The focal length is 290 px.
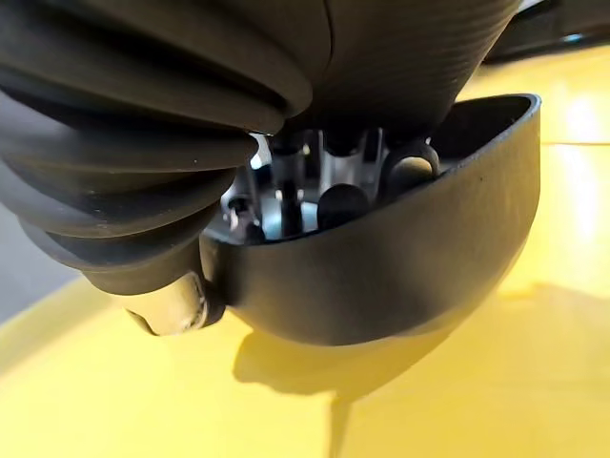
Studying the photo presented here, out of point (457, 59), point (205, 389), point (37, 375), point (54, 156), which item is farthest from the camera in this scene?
point (37, 375)

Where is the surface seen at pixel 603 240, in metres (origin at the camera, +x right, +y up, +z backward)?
(0.120, 0.000, -0.110)

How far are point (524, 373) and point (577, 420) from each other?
0.63 inches

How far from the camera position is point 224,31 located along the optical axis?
40 mm

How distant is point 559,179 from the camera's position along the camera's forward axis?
0.15 m

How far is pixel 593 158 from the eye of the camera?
0.15 meters

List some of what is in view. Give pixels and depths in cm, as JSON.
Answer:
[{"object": "yellow top board", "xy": [496, 383], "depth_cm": 8.9}, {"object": "black plastic housing", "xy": [381, 277], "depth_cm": 7.3}]

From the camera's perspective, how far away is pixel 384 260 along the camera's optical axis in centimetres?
7.2

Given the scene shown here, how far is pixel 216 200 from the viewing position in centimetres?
6.9

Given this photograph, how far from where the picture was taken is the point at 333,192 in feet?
0.28

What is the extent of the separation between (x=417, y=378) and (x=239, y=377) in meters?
0.08

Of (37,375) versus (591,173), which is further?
(37,375)

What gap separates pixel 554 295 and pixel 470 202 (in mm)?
63

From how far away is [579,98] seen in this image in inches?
8.03

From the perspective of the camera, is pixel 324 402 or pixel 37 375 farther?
pixel 37 375

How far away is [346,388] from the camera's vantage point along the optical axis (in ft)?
0.35

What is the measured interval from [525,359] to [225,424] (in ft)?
0.36

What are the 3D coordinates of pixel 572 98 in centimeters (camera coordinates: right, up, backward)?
(20.4, 10.5, -20.9)
